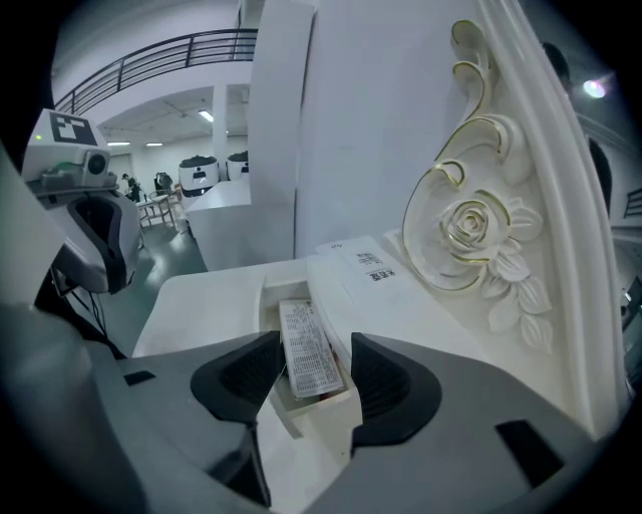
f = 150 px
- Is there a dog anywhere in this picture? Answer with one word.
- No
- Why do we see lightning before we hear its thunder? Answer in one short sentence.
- Light travels much faster than sound.
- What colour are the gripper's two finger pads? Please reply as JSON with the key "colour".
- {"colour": "black"}
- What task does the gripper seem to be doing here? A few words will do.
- Handling an item in an open drawer
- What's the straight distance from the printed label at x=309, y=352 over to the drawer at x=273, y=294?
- 9 cm
